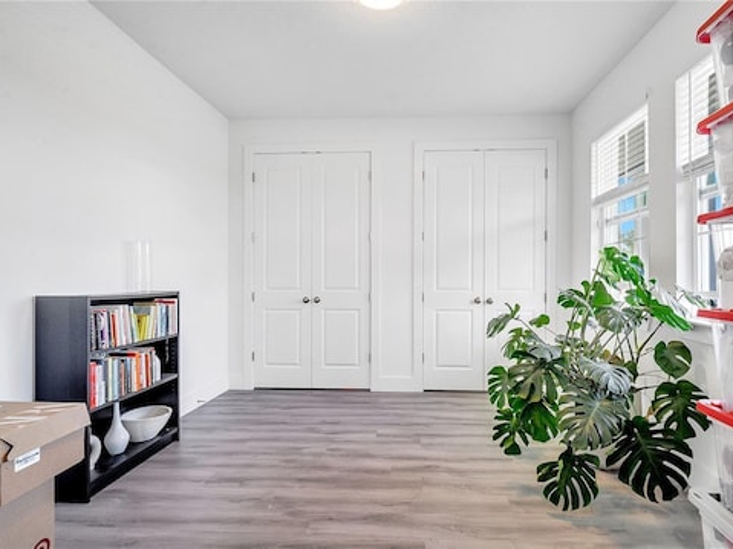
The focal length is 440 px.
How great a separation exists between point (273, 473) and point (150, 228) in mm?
1794

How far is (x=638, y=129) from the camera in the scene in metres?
2.81

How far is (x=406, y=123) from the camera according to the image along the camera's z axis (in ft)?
13.4

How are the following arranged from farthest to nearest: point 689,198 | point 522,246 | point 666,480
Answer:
point 522,246, point 689,198, point 666,480

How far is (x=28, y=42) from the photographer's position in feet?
7.09

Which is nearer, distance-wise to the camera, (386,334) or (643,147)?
(643,147)

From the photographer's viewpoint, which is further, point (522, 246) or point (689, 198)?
point (522, 246)

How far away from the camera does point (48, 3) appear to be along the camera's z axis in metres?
2.26

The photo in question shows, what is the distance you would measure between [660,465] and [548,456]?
850 mm

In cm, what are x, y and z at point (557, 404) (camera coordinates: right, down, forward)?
(89, 60, 198)

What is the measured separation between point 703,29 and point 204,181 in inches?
139

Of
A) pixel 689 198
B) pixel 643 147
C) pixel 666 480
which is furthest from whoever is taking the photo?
pixel 643 147

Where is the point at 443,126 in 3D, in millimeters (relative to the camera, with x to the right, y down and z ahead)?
(721, -1383, 4046)

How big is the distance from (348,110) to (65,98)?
7.13 ft

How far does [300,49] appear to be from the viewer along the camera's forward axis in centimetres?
292

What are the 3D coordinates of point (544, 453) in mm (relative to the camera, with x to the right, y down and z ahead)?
(1076, 1080, 2579)

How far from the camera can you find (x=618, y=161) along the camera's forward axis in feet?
10.1

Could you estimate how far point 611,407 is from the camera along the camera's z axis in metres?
1.76

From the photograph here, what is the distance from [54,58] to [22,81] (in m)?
0.27

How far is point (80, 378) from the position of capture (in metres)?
2.19

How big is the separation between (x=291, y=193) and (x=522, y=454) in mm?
2981

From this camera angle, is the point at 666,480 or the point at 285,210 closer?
the point at 666,480

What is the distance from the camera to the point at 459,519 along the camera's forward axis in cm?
192
